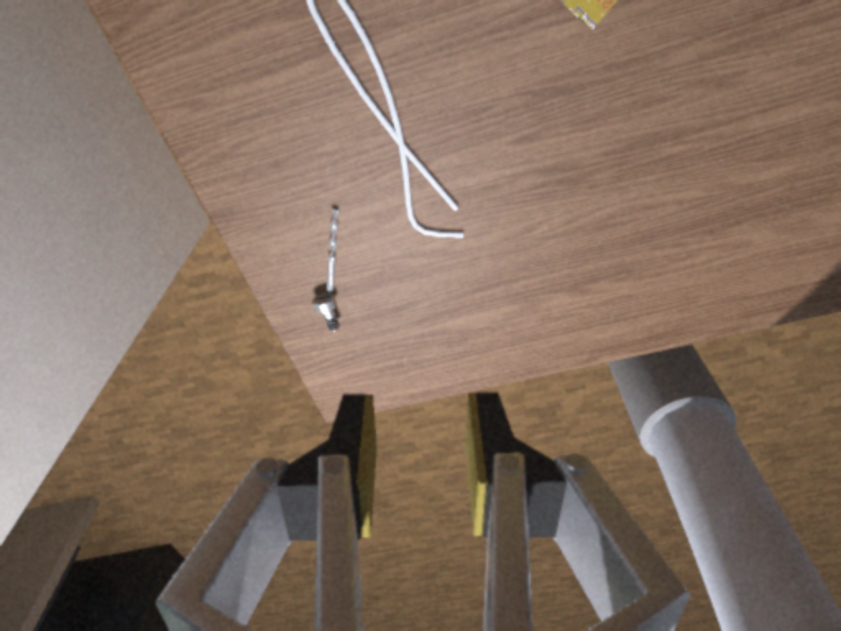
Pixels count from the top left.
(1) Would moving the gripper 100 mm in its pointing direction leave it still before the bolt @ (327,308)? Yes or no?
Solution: Yes
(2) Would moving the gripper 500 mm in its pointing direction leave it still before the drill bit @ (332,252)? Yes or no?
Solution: No
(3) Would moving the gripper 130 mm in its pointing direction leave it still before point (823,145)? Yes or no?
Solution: Yes
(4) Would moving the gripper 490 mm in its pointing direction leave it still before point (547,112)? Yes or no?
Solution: No
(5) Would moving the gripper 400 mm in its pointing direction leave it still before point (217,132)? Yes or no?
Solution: No
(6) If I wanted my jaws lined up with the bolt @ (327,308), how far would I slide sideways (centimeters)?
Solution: My estimate is 7.3 cm to the left.
